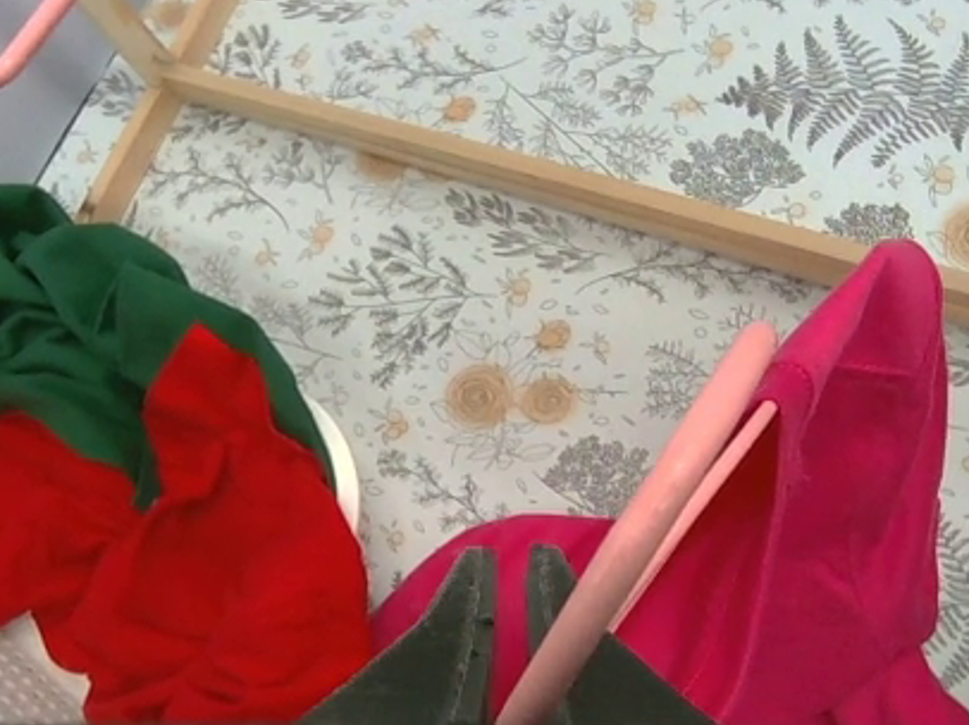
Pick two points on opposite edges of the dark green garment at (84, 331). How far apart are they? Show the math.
Real size ≈ 11.6 cm
Endpoints: (63, 438), (106, 226)
Size in the image = √((106 - 63)² + (438 - 226)²) = 216 px
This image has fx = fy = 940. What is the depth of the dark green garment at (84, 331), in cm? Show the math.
Distance = focal length × real size / size in the image = 940 × 11.6 / 216 = 50.5 cm
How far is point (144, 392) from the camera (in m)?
0.502
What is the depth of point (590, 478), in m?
0.517
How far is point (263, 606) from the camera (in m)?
0.423
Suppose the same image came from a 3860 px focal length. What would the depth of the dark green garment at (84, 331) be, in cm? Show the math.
Distance = focal length × real size / size in the image = 3860 × 11.6 / 216 = 207.3 cm
